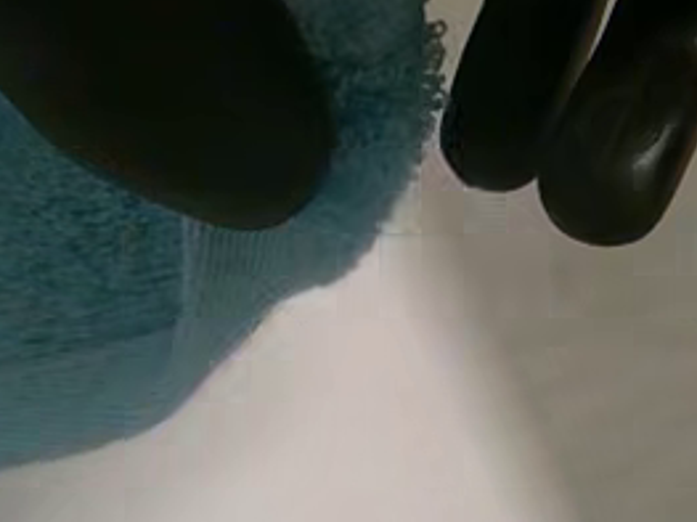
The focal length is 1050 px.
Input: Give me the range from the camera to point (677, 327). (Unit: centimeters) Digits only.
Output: 60.4
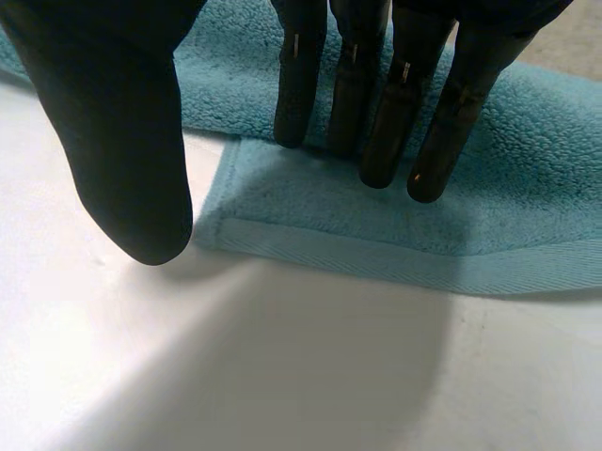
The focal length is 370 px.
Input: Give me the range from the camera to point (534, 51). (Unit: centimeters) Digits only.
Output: 52.7
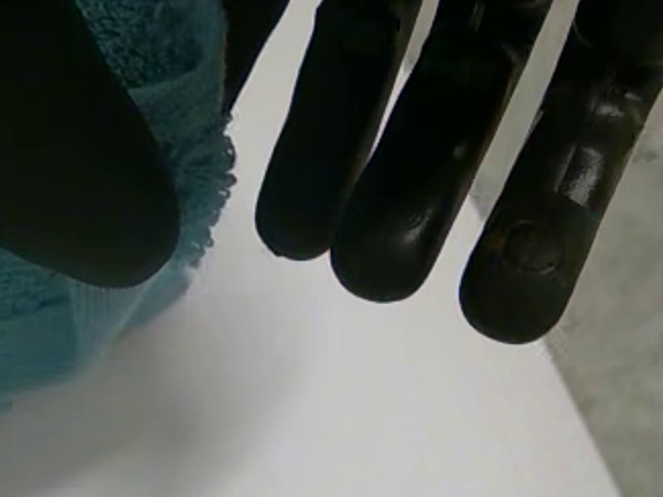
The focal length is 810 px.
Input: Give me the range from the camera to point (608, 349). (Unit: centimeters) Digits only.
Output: 54.7
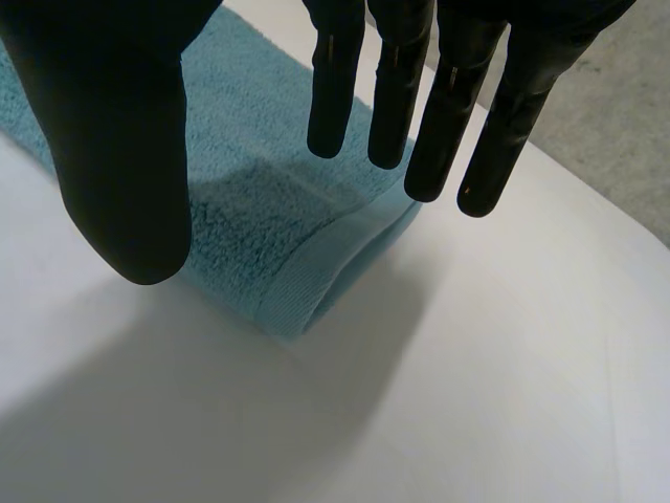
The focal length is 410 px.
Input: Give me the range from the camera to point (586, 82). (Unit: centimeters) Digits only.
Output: 51.0
